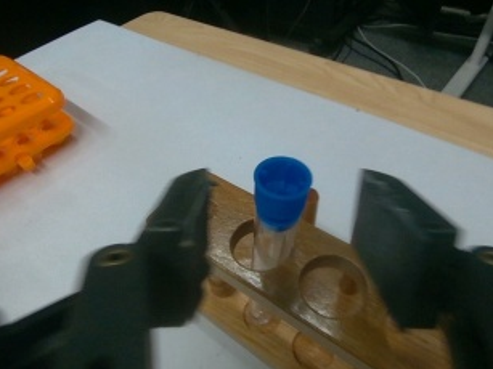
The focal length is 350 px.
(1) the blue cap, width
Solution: ~1.5 cm
